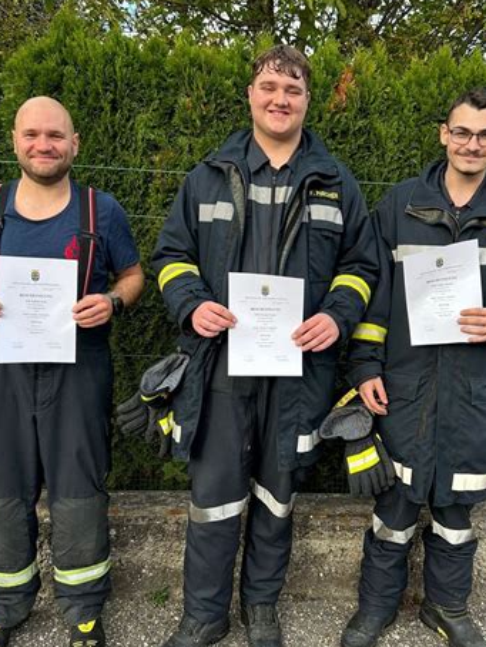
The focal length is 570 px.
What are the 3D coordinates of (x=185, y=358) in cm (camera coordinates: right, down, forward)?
(-24, 15, 244)

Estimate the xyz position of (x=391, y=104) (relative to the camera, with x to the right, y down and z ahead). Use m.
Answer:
(0.85, -1.25, 3.25)

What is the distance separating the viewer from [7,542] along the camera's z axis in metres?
2.54

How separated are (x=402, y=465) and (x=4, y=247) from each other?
191cm

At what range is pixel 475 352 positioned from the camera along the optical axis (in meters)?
2.36

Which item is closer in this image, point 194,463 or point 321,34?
point 194,463

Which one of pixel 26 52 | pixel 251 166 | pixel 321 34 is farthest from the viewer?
pixel 321 34

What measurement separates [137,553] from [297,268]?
178cm

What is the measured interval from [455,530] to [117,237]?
201cm

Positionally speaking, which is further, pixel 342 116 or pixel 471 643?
pixel 342 116

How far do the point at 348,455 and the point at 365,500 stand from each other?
0.80m

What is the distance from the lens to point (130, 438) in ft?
11.5

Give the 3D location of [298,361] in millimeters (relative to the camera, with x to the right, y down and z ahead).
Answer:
(225, 152, 2298)

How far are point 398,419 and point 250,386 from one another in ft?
2.25

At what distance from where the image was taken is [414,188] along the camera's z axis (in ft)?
8.14

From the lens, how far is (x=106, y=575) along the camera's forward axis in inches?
105

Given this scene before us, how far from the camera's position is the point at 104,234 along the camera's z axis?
8.23 ft

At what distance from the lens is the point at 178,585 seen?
9.94 feet

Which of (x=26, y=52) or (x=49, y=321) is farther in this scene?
(x=26, y=52)

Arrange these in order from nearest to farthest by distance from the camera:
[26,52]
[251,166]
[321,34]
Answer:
[251,166], [26,52], [321,34]

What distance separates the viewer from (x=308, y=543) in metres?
3.04

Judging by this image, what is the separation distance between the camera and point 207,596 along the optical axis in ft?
8.30

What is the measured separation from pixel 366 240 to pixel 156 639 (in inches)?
81.6
